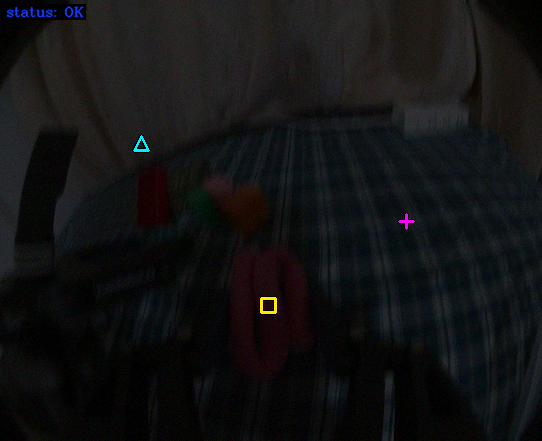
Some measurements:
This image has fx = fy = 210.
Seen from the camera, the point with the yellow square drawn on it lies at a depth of one hundred six millimetres.
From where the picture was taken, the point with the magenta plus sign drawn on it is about one hundred forty-six millimetres away.
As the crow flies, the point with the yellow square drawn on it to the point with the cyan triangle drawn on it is five hundred fourteen millimetres.
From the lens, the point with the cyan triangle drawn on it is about four hundred four millimetres away.
